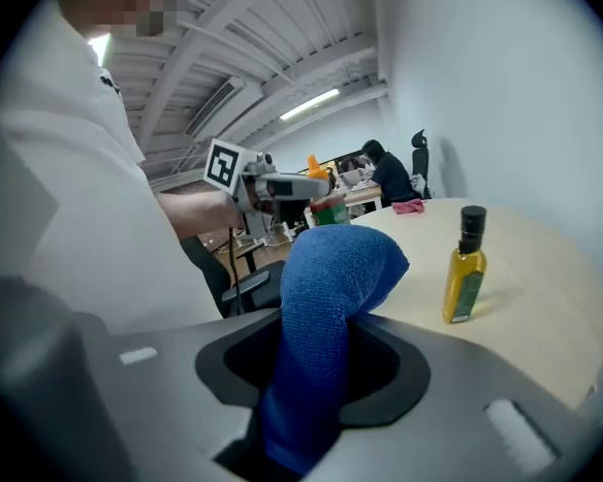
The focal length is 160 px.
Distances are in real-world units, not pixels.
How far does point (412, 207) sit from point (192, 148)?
13.553ft

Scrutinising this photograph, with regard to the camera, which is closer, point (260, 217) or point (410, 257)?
point (260, 217)

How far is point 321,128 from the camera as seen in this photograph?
3305mm

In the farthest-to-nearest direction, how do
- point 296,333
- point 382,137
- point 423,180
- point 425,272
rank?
point 382,137 → point 423,180 → point 425,272 → point 296,333

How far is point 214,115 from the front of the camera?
1957 mm

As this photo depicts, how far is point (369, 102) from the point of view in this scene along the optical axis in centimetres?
258.5

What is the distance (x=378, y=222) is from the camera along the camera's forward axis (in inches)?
27.33

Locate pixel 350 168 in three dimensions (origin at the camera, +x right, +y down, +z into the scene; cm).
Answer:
(70.4, -105.0, 206.0)

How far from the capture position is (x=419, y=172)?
1.22 meters

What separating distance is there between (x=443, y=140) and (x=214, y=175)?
1.79 meters

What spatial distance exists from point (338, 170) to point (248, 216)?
3957mm

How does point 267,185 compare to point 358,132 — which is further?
point 358,132

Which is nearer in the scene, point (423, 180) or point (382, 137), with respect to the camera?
point (423, 180)

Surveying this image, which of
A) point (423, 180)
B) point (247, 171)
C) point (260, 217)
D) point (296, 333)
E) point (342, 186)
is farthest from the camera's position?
point (342, 186)

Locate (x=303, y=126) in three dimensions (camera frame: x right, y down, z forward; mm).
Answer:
(1, -2948, 3452)

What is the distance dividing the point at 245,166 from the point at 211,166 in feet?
0.19

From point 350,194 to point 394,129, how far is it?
101.84 inches

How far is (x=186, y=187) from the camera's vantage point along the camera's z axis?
3.95 meters

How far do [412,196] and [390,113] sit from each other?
2.65m

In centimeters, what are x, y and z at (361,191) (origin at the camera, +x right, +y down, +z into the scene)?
(59.2, -48.8, 142.0)

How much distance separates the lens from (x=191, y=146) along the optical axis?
2.65 metres

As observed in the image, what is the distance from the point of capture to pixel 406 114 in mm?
1593

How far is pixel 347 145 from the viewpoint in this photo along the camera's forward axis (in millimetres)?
3264
